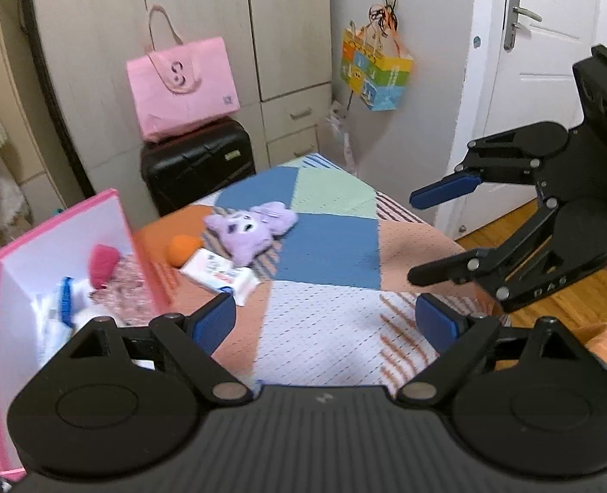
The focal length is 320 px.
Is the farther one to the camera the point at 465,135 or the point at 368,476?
the point at 465,135

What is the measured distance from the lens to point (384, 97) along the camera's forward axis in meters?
0.905

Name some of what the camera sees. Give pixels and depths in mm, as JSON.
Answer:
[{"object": "purple plush", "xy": [249, 230], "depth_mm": 380}, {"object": "white door", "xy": [544, 63], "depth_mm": 760}, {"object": "black suitcase", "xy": [197, 167], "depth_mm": 906}, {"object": "colourful bag", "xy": [375, 72], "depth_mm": 851}, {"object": "orange ball", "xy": [182, 248], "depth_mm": 372}, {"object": "white tissue pack", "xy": [219, 273], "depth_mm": 356}]

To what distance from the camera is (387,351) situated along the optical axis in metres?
0.301

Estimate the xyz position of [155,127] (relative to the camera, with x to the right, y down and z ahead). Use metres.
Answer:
(-0.437, -0.336, 0.825)

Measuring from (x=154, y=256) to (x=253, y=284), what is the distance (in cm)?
15.7

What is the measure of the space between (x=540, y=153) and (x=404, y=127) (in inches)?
36.54

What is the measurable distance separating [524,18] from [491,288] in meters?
1.004

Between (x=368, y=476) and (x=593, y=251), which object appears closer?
(x=368, y=476)

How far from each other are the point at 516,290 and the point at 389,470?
0.426ft

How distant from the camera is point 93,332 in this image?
0.078m

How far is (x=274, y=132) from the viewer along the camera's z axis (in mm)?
1255

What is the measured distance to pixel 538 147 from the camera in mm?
166

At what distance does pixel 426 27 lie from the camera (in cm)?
71.8

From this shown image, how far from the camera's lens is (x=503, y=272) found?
14.8 centimetres

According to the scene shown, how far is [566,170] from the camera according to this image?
145 millimetres

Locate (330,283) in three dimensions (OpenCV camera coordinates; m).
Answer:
(0.030, 0.042, 0.364)

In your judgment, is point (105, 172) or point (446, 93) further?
point (105, 172)
